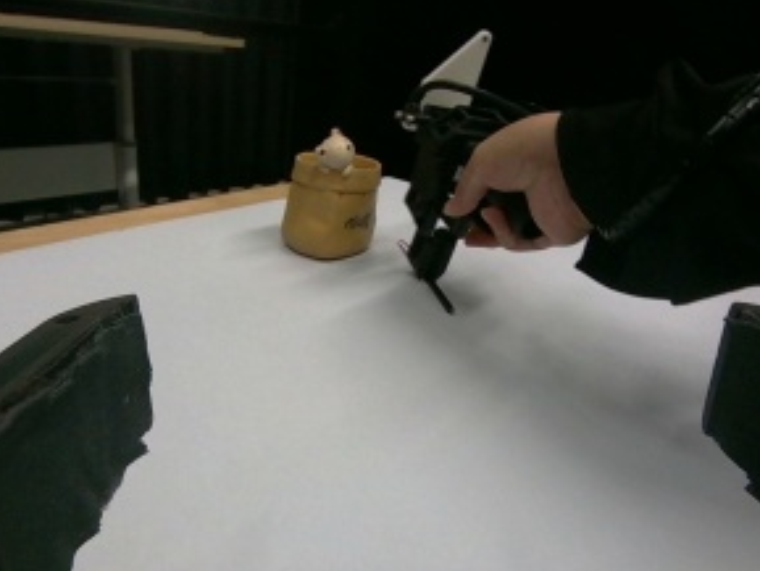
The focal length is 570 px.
- the yellow ceramic holder grip opening: 0.074m.
